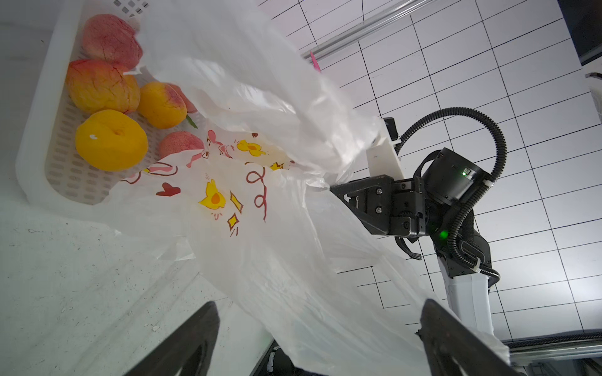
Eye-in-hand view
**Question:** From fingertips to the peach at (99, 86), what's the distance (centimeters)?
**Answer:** 36

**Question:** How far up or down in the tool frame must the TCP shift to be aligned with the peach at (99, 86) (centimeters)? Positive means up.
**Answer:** 8

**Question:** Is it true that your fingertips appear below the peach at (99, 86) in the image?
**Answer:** yes

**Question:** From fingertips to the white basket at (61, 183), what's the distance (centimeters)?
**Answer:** 34

